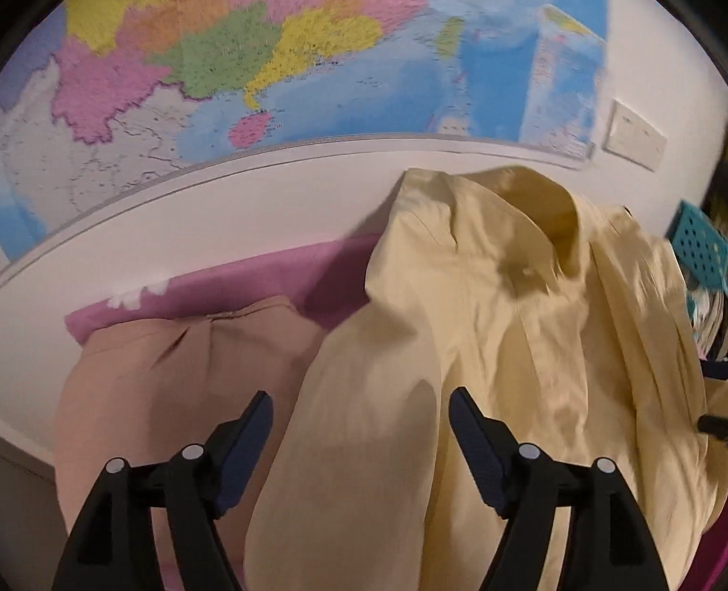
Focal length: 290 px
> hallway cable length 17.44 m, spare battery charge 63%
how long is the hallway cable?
17.44 m
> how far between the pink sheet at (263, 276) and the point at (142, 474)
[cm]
about 30.5cm
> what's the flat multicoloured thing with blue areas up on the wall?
a map
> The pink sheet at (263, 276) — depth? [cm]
about 34.6cm
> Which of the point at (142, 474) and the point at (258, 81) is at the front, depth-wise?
the point at (142, 474)
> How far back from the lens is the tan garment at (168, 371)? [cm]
about 21.5cm
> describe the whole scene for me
A draped cream garment fills the middle and right of the view, with a dusty pink fabric item to its left and a purplish-pink cloth behind. A map and a white plate are on the white wall, and part of a teal item with holes shows at the right edge. Black gripper fingers reach in from the bottom.
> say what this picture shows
Two black gripper fingers in front of a cream garment and a dusty pink fabric item, with a colourful map on the white wall behind.
